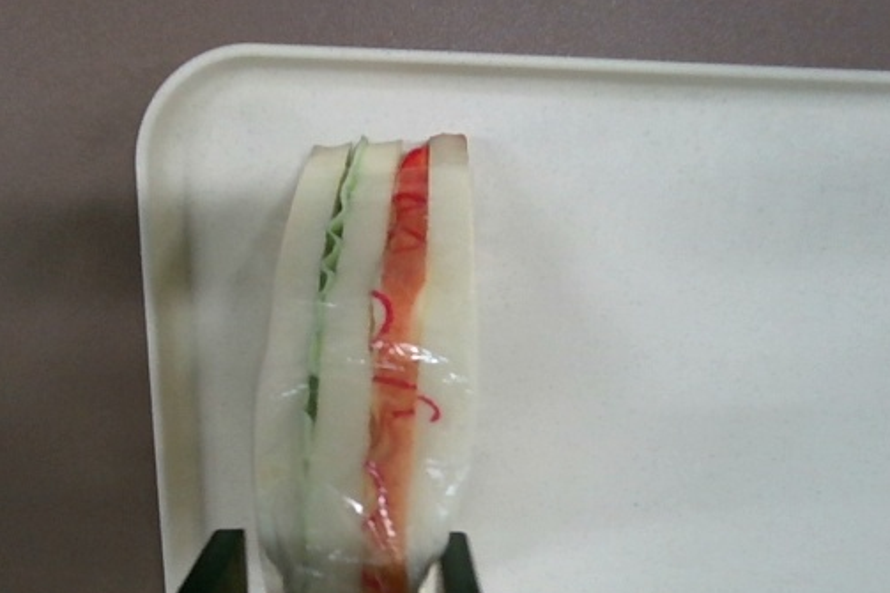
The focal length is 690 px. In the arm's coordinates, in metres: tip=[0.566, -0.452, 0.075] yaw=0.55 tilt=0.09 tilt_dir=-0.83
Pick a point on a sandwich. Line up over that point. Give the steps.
Sandwich: pixel (372, 351)
Spot straight below the gripper: (343, 561)
Gap right in the image ≈ 0.007 m
Gap up in the image ≈ 0.054 m
Image right, in the arm's axes = (cos(yaw), sin(yaw)) = (cos(0.55), sin(0.55)) = (0.853, 0.523)
Image up, in the arm's axes = (-sin(yaw), cos(yaw)) = (-0.523, 0.853)
Move = gap right × image right + gap up × image up = 0.007 × (0.853, 0.523) + 0.054 × (-0.523, 0.853) = (-0.022, 0.050) m
Target = tip + move = (0.566, -0.452) + (-0.022, 0.050) = (0.544, -0.402) m
Length of the move = √((-0.022)² + 0.050²) = 0.055 m
Lined up before the move (within 0.02 m)? 0.055 ≥ 0.02, so no
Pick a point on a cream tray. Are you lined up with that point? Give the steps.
Cream tray: pixel (708, 351)
Spot straight below the gripper: (343, 561)
Gap right in the image ≈ 0.118 m
Gap up in the image ≈ 0.032 m
Image right, in the arm's axes = (cos(yaw), sin(yaw)) = (cos(0.55), sin(0.55)) = (0.853, 0.523)
Image up, in the arm's axes = (-sin(yaw), cos(yaw)) = (-0.523, 0.853)
Move = gap right × image right + gap up × image up = 0.118 × (0.853, 0.523) + 0.032 × (-0.523, 0.853) = (0.084, 0.089) m
Target = tip + move = (0.566, -0.452) + (0.084, 0.089) = (0.650, -0.363) m
Length of the move = √(0.084² + 0.089²) = 0.122 m
Lined up (within 0.02 m)? 0.122 ≥ 0.02, so no
